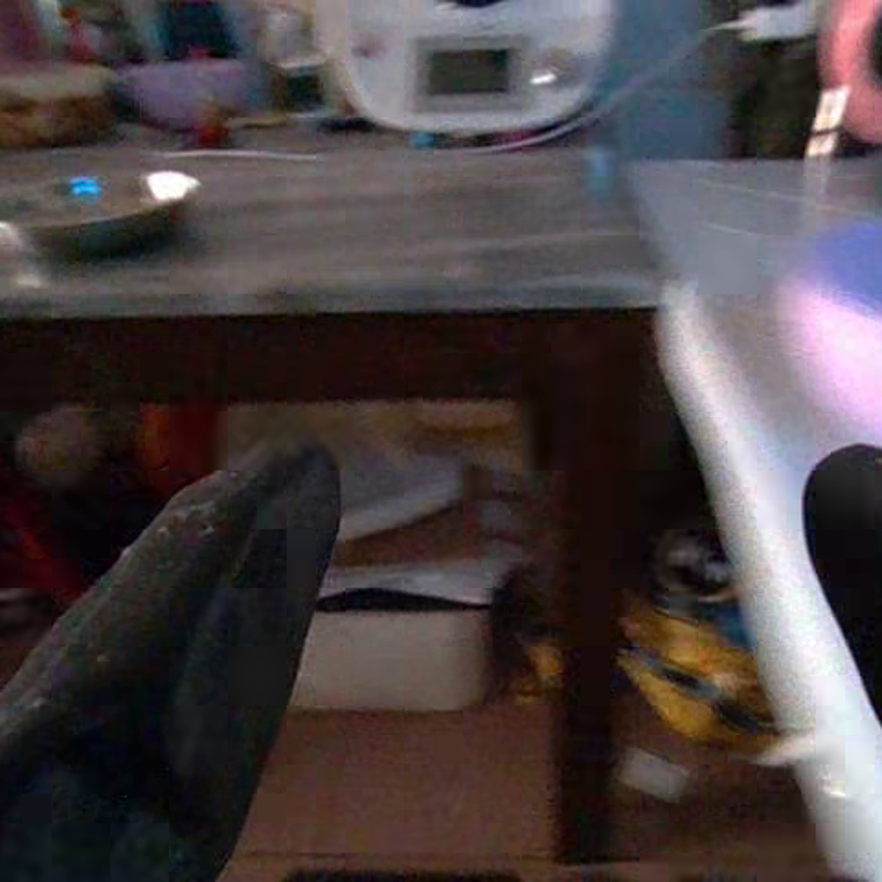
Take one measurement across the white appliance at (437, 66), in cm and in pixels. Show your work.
Actual span ≈ 27.0 cm
Edge pixels: (335, 66), (603, 66)
Span in the image = 603 − 335 = 268 px
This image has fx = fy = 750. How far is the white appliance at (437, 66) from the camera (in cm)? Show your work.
Depth = focal length × actual span / span in the image = 750 × 27.0 / 268 = 75.6 cm
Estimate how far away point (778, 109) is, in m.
0.880
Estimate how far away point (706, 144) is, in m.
0.956
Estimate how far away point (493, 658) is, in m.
0.970
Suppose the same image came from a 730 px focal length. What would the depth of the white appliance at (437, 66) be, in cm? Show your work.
Depth = focal length × actual span / span in the image = 730 × 27.0 / 268 = 73.5 cm
